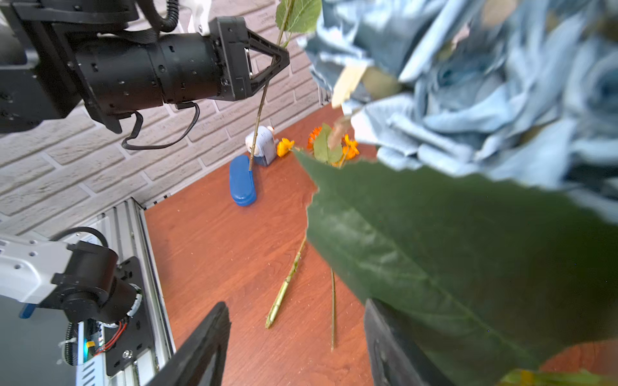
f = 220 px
the spot at (210, 161) depth value: 713 millimetres
the spot at (359, 57) distance from lens: 87 millimetres
measured distance the spot at (210, 161) to the spot at (175, 160): 101 millimetres
more distant of the spot at (292, 242) / the spot at (175, 160): The spot at (175, 160)
the spot at (292, 242) → the spot at (359, 57) length: 393 millimetres
closest to lens, the spot at (307, 364) or the spot at (284, 53): The spot at (284, 53)
